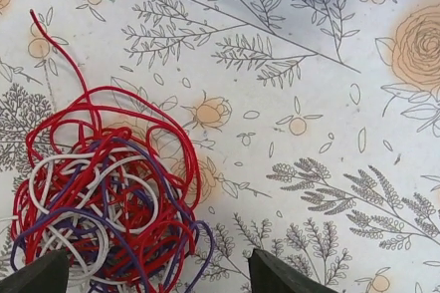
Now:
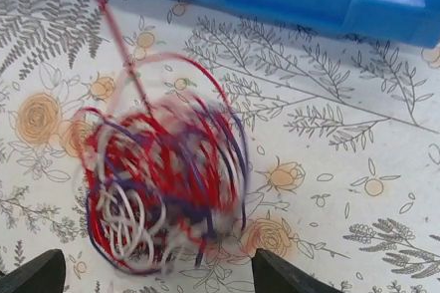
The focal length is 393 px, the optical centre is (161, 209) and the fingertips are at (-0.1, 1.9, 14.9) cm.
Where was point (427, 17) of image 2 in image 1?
out of view
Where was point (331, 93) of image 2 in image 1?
[262, 21]
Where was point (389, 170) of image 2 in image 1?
[313, 109]
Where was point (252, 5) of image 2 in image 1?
out of view
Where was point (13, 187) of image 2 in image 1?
out of view
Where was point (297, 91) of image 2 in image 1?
[226, 16]
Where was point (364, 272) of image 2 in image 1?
[284, 210]
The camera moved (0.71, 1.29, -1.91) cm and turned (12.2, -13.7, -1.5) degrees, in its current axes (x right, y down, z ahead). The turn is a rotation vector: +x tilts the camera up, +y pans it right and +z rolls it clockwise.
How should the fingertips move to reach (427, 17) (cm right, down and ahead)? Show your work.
In image 1: out of view, so can't triangulate
Depth by eye ≈ 16.6 cm
Right of the camera ≈ 11.4 cm
Down from the camera ≈ -8.2 cm
From the fingertips = (right, down, depth) - fingertips = (11.4, -8.2, 16.6) - (-0.1, 1.9, 14.9) = (11.5, -10.1, 1.7) cm
Between the fingers? no
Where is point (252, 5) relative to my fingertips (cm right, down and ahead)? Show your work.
In image 1: out of view, so can't triangulate
Depth by eye ≈ 21.4 cm
Right of the camera = (x - centre x) × depth / focal length = (252 - 161) × 21.4 / 393 = 5.0 cm
Down from the camera = (y - centre y) × depth / focal length = (5 - 209) × 21.4 / 393 = -11.1 cm
From the fingertips = (right, down, depth) - fingertips = (5.0, -11.1, 21.4) - (-0.1, 1.9, 14.9) = (5.1, -13.0, 6.5) cm
Between the fingers? no
